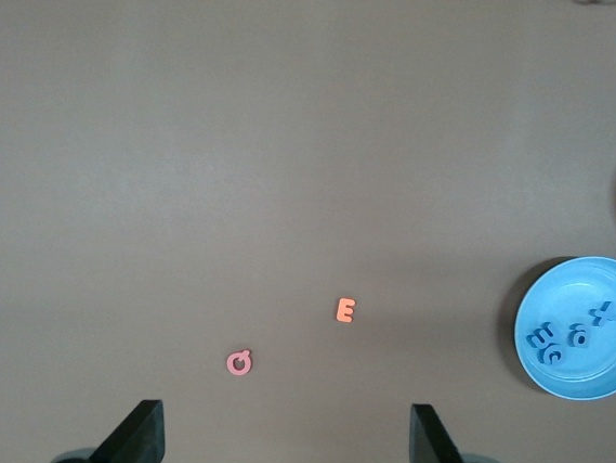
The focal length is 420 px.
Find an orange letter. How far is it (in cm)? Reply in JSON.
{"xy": [345, 311], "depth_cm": 56.9}
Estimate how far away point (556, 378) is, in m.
0.58
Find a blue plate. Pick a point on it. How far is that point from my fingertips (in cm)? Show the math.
Where the fingertips would meet: at (287, 423), depth ≈ 16.4 cm
Blue plate: at (586, 322), depth ≈ 57.6 cm
Ahead = object depth − fingertip depth = 57.6 − 16.4 = 41.2 cm
Right of the fingertips ≈ 38.7 cm
Down from the fingertips ≈ 1.7 cm
Distance = √(ahead² + right² + down²) = √(41.2² + 38.7² + 1.7²) = 56.6 cm
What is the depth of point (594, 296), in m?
0.57
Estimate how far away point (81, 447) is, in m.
0.59
